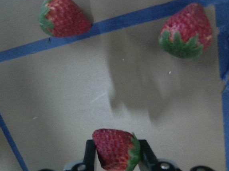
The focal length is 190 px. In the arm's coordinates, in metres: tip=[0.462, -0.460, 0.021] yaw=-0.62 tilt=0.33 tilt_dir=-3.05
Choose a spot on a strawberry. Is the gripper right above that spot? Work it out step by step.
Strawberry: pixel (114, 148)
Going straight down, the gripper lands at: (117, 150)
Offset right in the image ≈ 0.004 m
Offset up in the image ≈ 0.022 m
Image right, in the arm's axes = (cos(yaw), sin(yaw)) = (cos(-0.62), sin(-0.62)) = (0.814, -0.581)
Image up, in the arm's axes = (-sin(yaw), cos(yaw)) = (0.581, 0.814)
Move = offset right · image right + offset up · image up = 0.004 · (0.814, -0.581) + 0.022 · (0.581, 0.814) = (0.016, 0.016) m
New position = tip + move = (0.462, -0.460) + (0.016, 0.016) = (0.478, -0.444) m
Distance to move = √(0.016² + 0.016²) = 0.023 m
Lined up (within 0.02 m)? 0.023 ≥ 0.02, so no
